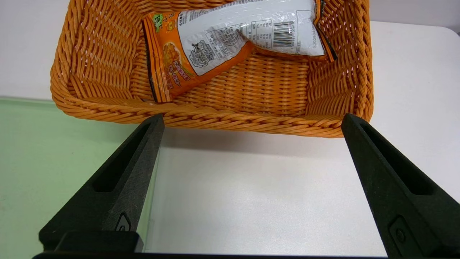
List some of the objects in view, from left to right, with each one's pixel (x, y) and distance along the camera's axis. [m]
1. green mat: [47, 154]; 0.278 m
2. brown wicker basket: [99, 72]; 0.246 m
3. orange snack bag: [185, 49]; 0.241 m

